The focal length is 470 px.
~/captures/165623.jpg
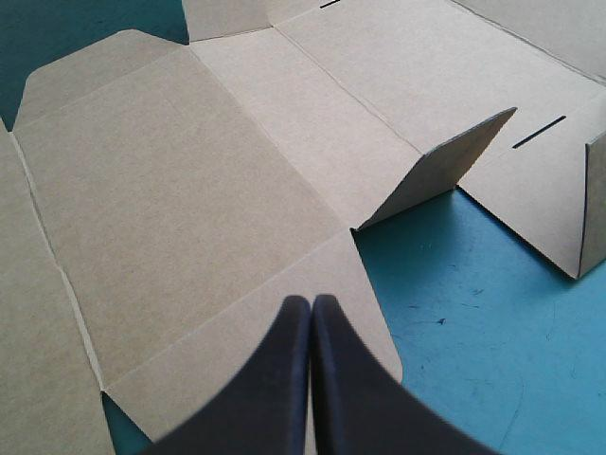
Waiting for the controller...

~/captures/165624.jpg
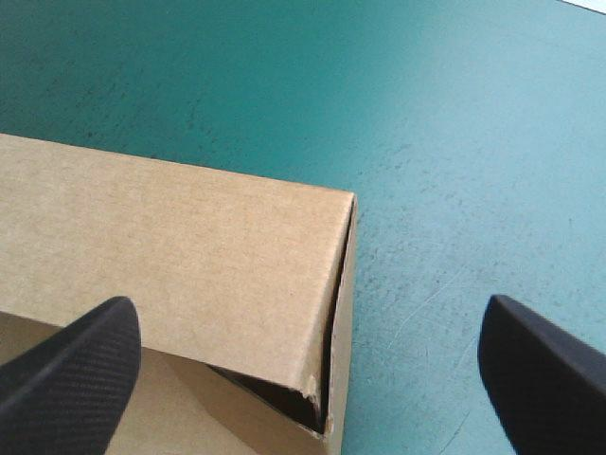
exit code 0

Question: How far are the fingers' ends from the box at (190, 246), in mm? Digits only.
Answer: 82

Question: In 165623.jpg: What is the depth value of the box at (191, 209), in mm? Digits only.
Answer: 351

